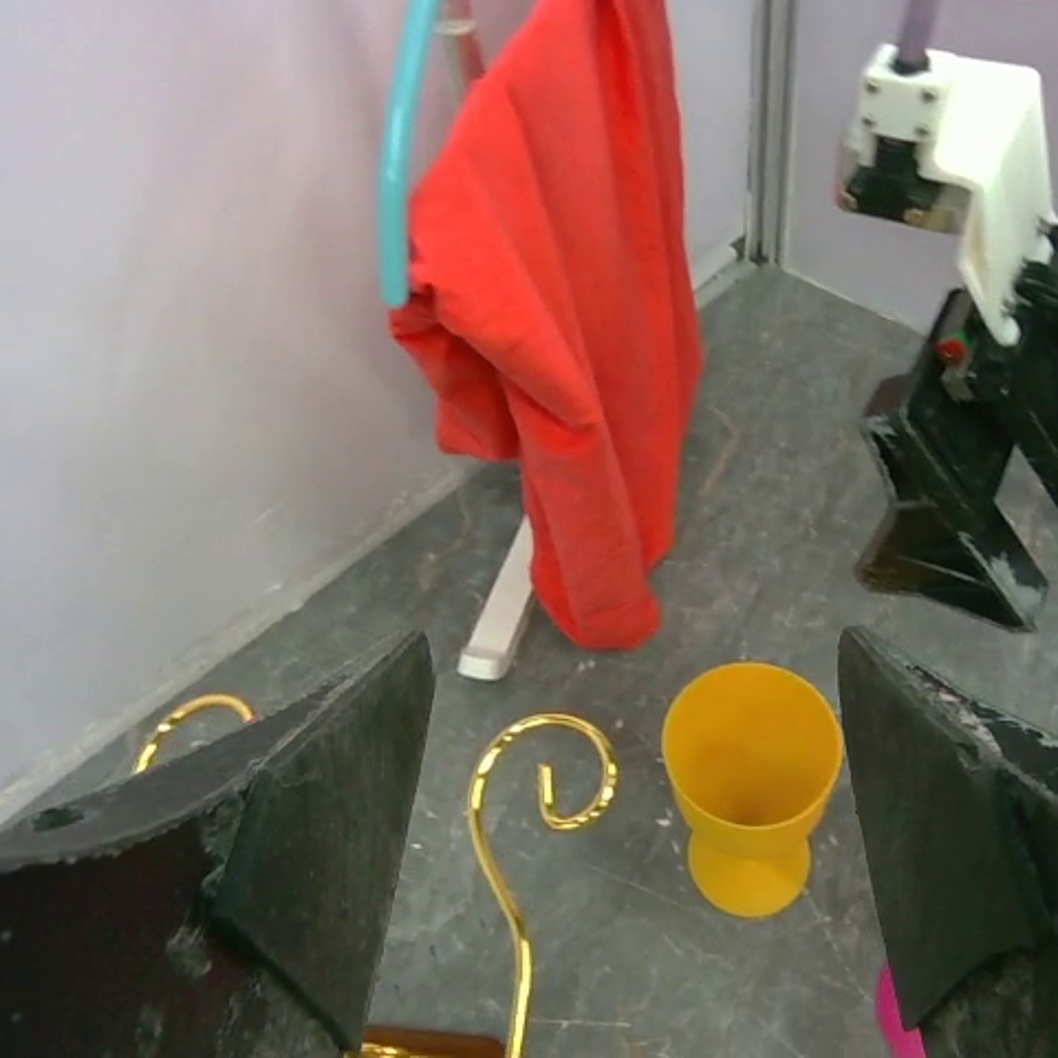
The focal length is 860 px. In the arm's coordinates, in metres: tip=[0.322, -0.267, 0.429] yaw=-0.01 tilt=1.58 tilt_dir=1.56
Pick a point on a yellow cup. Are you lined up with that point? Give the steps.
Yellow cup: at (750, 737)
Going straight down, the gripper lands at: (709, 1055)
Gap right in the image: about 0.034 m
Gap up in the image: about 0.133 m
Image right, in the arm's axes = (cos(yaw), sin(yaw)) = (cos(-0.01), sin(-0.01)) = (1.000, -0.010)
Image up, in the arm's axes = (-sin(yaw), cos(yaw)) = (0.010, 1.000)
Move = gap right * image right + gap up * image up = 0.034 * (1.000, -0.010) + 0.133 * (0.010, 1.000) = (0.035, 0.133) m
New position = tip + move = (0.322, -0.267) + (0.035, 0.133) = (0.357, -0.134) m
Distance to move = sqrt(0.035^2 + 0.133^2) = 0.138 m
Lined up (within 0.02 m)? 0.138 >= 0.02, so no
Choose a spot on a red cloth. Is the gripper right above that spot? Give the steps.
Red cloth: at (549, 325)
Going straight down, the gripper lands at: (709, 1055)
Gap right in the image: about -0.047 m
Gap up in the image: about 0.243 m
Image right, in the arm's axes = (cos(yaw), sin(yaw)) = (cos(-0.01), sin(-0.01)) = (1.000, -0.010)
Image up, in the arm's axes = (-sin(yaw), cos(yaw)) = (0.010, 1.000)
Move = gap right * image right + gap up * image up = -0.047 * (1.000, -0.010) + 0.243 * (0.010, 1.000) = (-0.045, 0.243) m
New position = tip + move = (0.322, -0.267) + (-0.045, 0.243) = (0.277, -0.024) m
Distance to move = sqrt((-0.045)^2 + 0.243^2) = 0.247 m
Lined up (within 0.02 m)? 0.247 >= 0.02, so no
